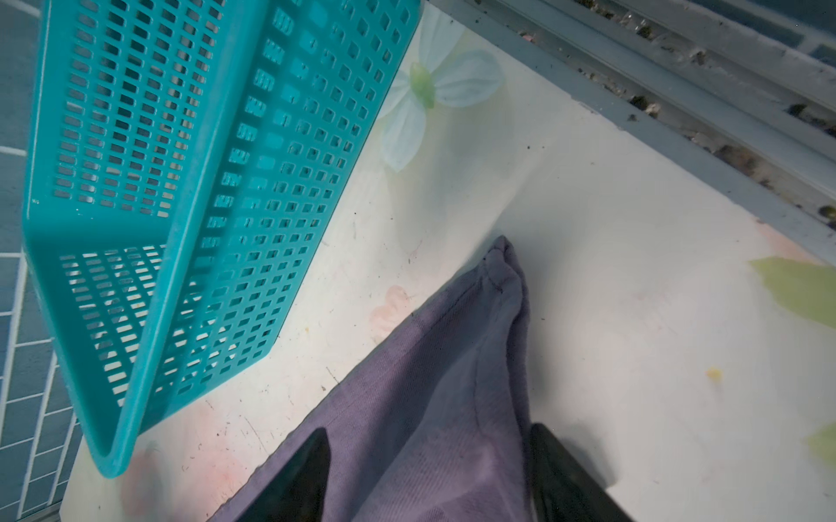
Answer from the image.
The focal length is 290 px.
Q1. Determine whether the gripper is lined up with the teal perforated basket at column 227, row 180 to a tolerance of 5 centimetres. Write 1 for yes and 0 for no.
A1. 0

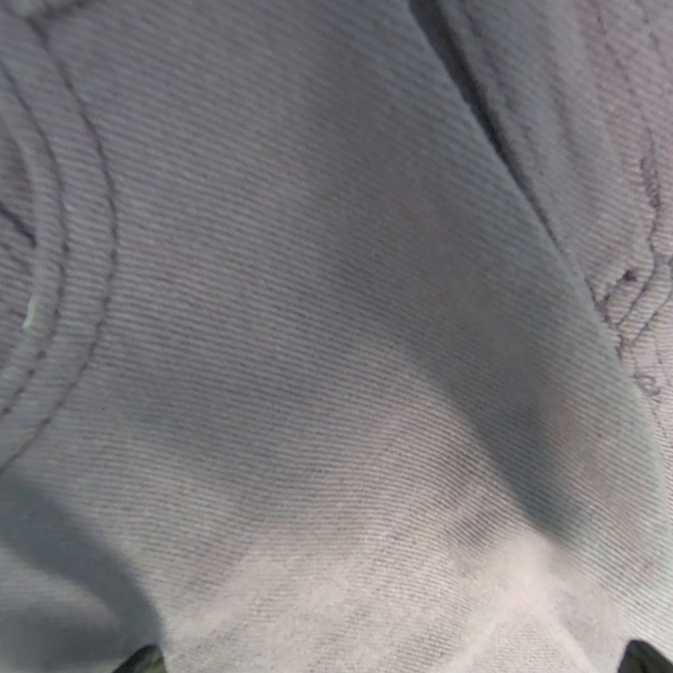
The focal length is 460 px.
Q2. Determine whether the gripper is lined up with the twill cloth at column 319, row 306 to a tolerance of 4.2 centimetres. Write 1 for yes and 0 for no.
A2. 0

